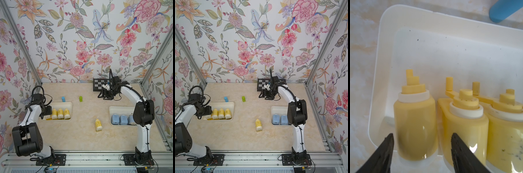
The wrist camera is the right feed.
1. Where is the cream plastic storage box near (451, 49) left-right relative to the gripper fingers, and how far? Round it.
Compared with the fingertips, the cream plastic storage box near (451, 49) sits off to the side by 5cm right.
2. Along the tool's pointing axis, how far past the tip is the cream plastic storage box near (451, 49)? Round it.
Along where the gripper points, the separation between its tips and the cream plastic storage box near (451, 49) is 11cm.
